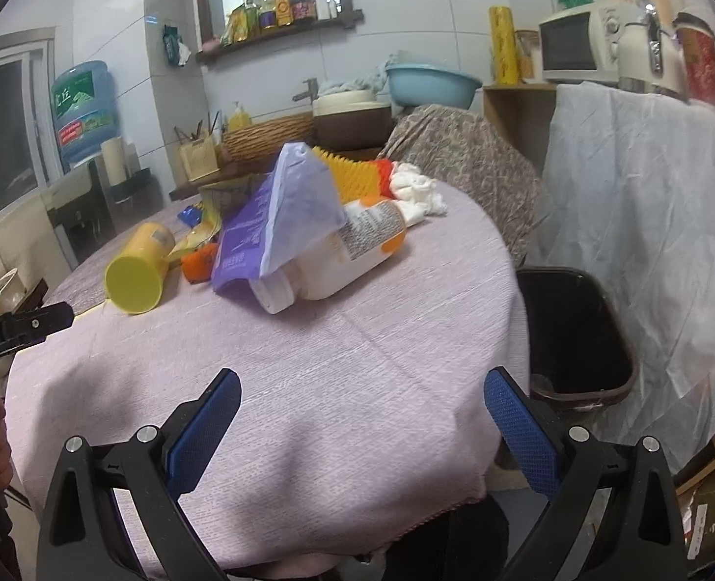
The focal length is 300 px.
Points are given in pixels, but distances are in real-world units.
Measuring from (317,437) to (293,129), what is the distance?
0.972 metres

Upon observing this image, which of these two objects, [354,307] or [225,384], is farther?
[354,307]

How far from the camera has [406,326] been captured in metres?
0.211

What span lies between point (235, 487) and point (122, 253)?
0.733 ft

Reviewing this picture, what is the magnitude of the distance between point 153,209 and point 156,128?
35.1 cm

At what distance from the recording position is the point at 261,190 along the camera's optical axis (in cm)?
18.8

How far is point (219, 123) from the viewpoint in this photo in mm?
1164

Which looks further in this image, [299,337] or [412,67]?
[412,67]

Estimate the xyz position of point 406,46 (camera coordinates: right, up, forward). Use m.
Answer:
(0.209, 1.052, 0.978)

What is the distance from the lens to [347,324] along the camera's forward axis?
0.727ft

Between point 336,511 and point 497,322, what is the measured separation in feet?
0.533

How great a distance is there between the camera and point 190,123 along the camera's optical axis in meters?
1.032

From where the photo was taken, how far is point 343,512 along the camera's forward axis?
0.114 metres

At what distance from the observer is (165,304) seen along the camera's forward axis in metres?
0.254

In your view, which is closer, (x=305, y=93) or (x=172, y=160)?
(x=172, y=160)

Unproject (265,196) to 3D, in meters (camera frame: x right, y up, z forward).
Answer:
(-0.056, 0.058, 0.174)

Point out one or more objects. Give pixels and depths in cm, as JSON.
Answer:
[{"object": "white plastic bottle", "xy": [334, 257], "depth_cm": 22.2}, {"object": "dark plastic bin", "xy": [577, 333], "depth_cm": 49.5}]

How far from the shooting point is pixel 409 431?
145mm
